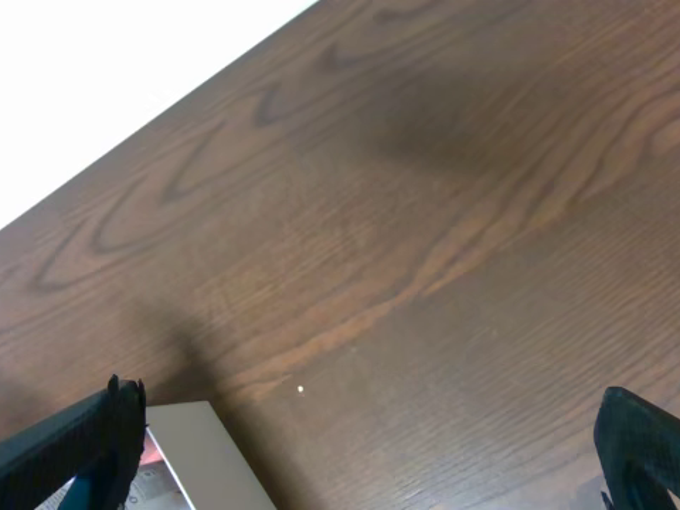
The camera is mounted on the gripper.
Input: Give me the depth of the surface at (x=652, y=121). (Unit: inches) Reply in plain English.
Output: Seen from the camera, the surface at (x=652, y=121) lies at a depth of 14.5 in.
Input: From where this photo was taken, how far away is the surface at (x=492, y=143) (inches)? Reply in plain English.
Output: The camera sees the surface at (x=492, y=143) at a depth of 16.2 in.
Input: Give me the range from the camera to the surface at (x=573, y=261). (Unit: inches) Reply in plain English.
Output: The camera depth at the surface at (x=573, y=261) is 14.3 in.
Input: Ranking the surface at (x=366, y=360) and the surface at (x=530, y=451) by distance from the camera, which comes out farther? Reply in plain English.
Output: Of the surface at (x=366, y=360) and the surface at (x=530, y=451), the one sitting further away is the surface at (x=366, y=360).
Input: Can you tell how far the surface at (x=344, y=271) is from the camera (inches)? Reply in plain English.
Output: Judging by eye, the surface at (x=344, y=271) is 17.0 in from the camera.
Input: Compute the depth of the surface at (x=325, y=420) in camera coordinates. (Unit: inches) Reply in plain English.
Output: The distance between the lens and the surface at (x=325, y=420) is 15.9 in.
